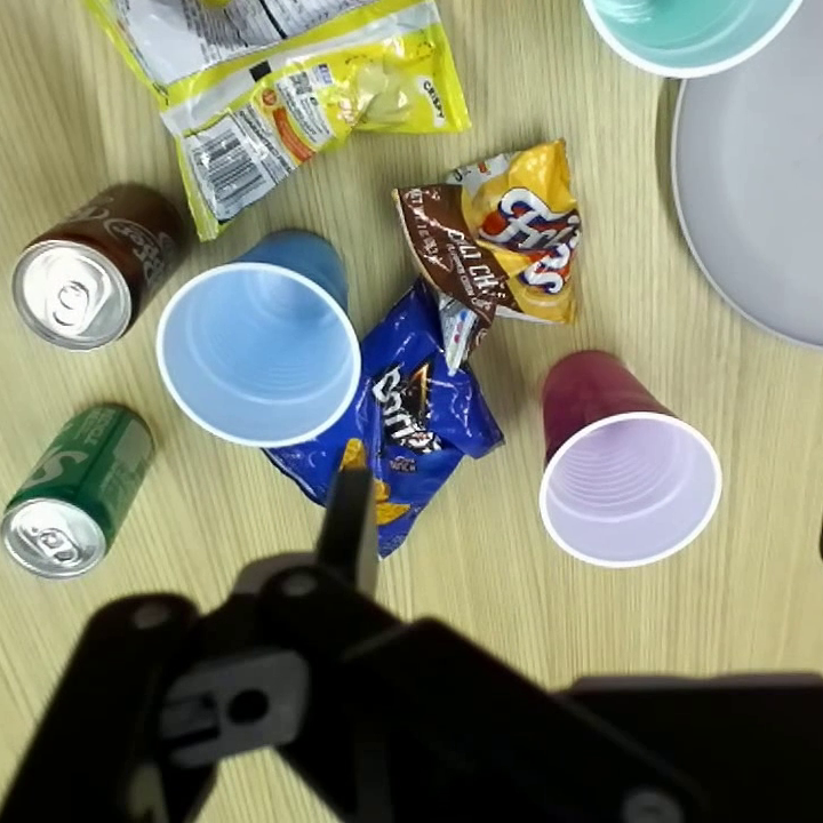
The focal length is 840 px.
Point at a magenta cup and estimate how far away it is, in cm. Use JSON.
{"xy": [625, 469], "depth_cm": 49.7}
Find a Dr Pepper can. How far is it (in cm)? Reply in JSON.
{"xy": [100, 269], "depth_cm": 37.9}
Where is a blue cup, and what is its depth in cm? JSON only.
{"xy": [258, 343], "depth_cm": 45.4}
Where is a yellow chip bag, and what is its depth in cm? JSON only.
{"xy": [311, 109], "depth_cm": 41.2}
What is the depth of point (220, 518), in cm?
56.2
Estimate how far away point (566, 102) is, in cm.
45.2
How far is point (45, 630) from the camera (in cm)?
60.5
